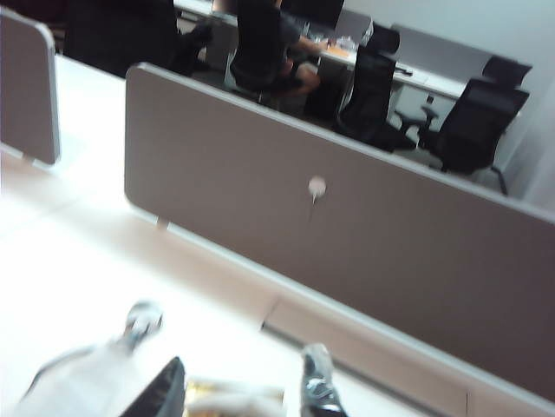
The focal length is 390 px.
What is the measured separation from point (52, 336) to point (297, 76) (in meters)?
3.079

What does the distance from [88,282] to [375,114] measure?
2573mm

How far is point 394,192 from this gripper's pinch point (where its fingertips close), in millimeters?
559

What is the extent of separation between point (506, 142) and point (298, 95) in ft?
6.034

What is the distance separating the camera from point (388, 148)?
10.037ft

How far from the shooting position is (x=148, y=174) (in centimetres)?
81.2

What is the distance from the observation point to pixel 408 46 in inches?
134.65

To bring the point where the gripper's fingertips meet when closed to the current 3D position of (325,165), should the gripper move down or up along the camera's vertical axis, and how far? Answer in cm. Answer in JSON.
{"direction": "up", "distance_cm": 10.6}

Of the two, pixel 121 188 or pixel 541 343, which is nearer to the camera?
pixel 541 343

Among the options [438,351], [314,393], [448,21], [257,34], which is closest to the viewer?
[314,393]

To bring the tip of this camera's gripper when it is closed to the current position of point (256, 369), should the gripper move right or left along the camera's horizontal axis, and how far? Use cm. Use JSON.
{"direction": "left", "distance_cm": 3.3}

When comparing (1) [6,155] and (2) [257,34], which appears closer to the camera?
(1) [6,155]

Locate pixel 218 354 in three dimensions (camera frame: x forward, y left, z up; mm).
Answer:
(642, 104, -239)

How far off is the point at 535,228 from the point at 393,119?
10.105 ft

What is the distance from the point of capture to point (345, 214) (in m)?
0.672

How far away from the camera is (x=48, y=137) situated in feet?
2.920

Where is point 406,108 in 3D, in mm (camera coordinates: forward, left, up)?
(3476, -1088, 870)

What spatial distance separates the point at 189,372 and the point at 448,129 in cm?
293.9

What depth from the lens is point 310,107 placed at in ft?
12.071

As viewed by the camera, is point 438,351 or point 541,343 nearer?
point 541,343

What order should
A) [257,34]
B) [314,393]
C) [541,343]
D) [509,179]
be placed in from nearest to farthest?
[314,393]
[541,343]
[257,34]
[509,179]

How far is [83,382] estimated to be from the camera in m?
0.549

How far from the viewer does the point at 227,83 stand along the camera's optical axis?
3691 mm

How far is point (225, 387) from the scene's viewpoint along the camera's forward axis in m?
0.558

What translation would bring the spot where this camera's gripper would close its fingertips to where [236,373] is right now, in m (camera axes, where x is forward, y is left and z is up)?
(0.526, 0.064, -0.223)

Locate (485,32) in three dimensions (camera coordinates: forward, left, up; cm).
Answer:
(313.8, -160.6, 138.2)

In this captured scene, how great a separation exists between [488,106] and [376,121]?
2.587 ft
